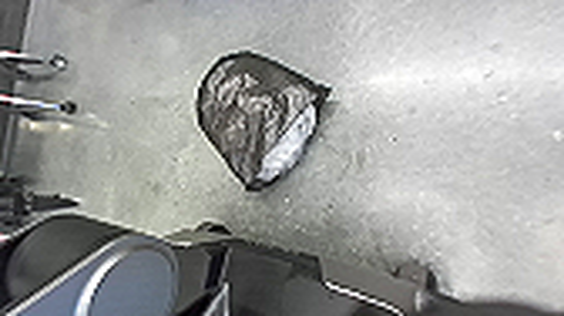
the trash bag located at 260,102 width (real):
30 cm
